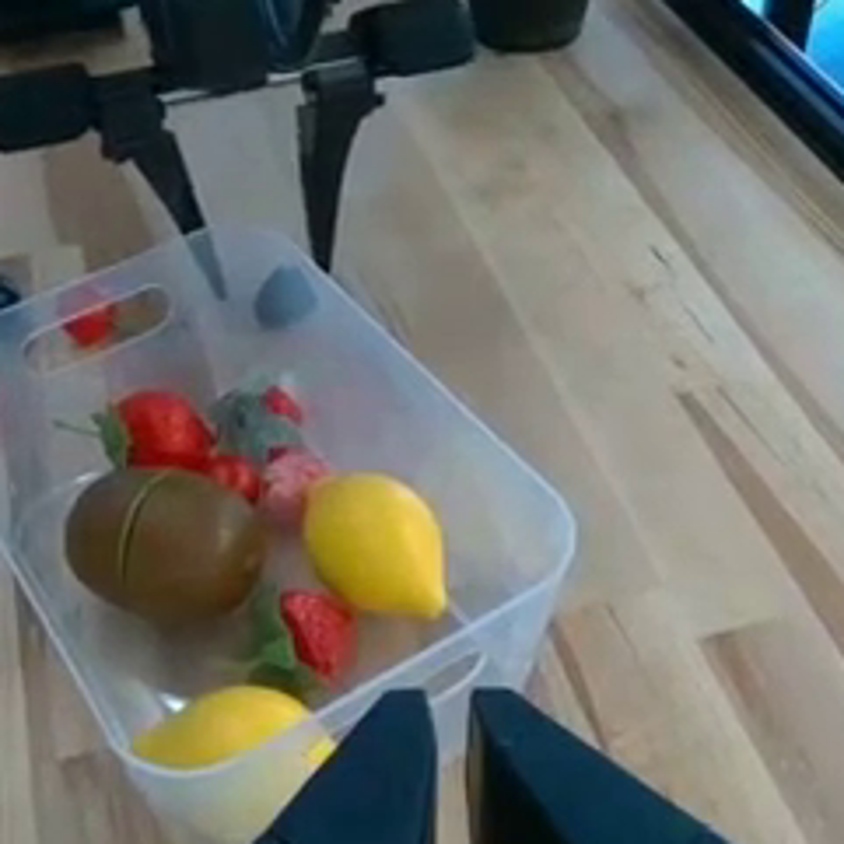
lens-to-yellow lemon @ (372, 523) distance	0.331 metres.
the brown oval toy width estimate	0.063 metres.
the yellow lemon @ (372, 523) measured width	0.041 metres.
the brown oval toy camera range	0.357 metres.
